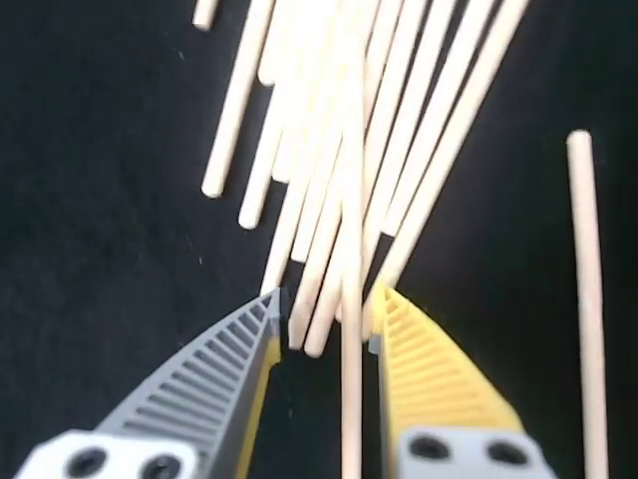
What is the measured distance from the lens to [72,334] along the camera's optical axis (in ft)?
0.471

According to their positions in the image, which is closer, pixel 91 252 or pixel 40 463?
pixel 40 463

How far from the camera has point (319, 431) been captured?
0.456ft

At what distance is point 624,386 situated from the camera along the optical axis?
133 mm

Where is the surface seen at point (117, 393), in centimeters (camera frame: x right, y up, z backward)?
(-6.0, -5.0, -14.3)

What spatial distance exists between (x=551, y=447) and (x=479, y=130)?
96 mm

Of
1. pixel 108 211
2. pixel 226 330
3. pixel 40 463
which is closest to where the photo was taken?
pixel 40 463

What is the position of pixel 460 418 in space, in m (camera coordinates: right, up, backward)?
(0.028, -0.034, -0.083)

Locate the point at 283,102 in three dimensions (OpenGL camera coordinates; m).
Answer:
(-0.007, 0.039, -0.136)

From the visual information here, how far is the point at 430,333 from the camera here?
0.360 ft

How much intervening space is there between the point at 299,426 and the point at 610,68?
0.140m

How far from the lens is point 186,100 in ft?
0.457

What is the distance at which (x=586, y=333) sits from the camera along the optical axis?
5.22 inches

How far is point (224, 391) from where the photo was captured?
3.62 inches

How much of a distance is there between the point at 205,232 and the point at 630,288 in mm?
127

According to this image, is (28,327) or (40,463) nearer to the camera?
(40,463)

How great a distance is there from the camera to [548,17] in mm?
131

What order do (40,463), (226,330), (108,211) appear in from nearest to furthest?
(40,463) < (226,330) < (108,211)

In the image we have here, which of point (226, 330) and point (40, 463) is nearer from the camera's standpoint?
point (40, 463)

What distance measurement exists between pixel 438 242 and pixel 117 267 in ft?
0.325

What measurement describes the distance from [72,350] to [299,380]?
7.3cm

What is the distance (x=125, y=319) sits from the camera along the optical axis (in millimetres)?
142

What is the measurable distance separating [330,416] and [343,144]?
0.271 ft
